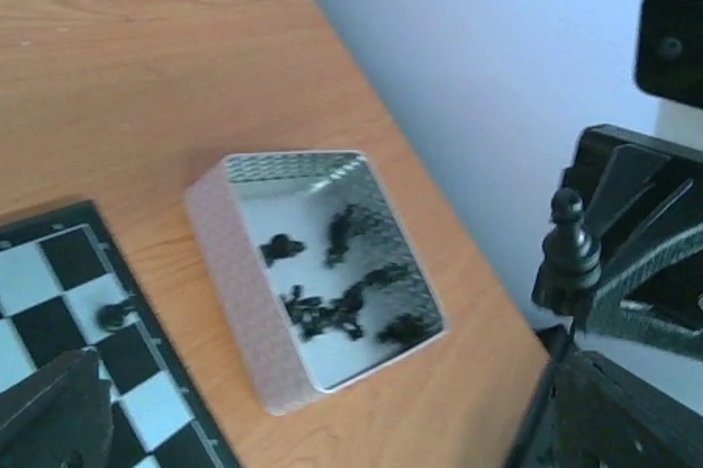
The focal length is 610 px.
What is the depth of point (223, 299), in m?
0.41
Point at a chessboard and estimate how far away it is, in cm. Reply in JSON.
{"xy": [21, 291], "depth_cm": 31.1}
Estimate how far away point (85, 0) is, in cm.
47.1
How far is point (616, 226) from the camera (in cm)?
20.6
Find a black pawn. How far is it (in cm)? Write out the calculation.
Location: (111, 315)
Endpoints: (97, 321), (135, 311)
Size in pixels = sqrt((135 - 97)^2 + (321 - 311)^2) = 39 px
True size: about 2.1 cm
Depth = focal length * true size / size in pixels = 610 * 2.1 / 39 = 32.8 cm
